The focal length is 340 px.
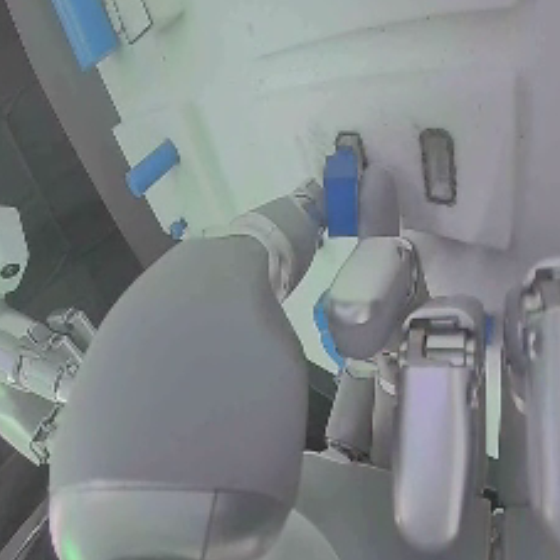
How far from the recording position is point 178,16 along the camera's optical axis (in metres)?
0.153

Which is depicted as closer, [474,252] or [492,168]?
[492,168]

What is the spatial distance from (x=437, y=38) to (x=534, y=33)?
29 millimetres

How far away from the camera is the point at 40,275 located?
93.7 cm

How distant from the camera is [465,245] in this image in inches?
4.78

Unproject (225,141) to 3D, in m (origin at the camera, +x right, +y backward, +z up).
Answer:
(-0.033, -0.192, 0.065)

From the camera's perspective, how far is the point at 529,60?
0.067 m

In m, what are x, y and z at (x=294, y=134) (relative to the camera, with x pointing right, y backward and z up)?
(0.006, -0.145, 0.053)

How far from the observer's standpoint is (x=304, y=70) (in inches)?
4.80

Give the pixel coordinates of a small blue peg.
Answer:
(339, 188)

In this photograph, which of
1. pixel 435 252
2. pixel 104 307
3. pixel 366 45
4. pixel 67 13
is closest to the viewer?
pixel 366 45

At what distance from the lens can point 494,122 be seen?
3.17 inches

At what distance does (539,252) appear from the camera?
0.321ft

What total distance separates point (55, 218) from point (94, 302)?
28.9cm

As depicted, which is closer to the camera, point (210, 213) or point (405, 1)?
point (405, 1)

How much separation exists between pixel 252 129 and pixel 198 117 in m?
0.049

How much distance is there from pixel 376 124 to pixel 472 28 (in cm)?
4.4

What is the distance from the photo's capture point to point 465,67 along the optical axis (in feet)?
0.263
